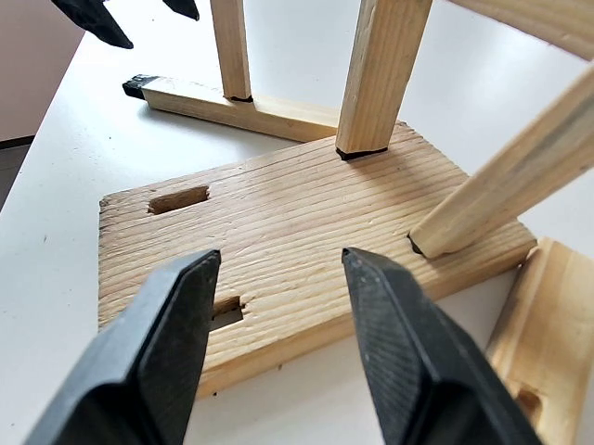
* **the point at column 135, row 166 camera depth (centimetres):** 24.5
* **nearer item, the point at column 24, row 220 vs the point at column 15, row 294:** point at column 15, row 294
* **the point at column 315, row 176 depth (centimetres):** 19.1
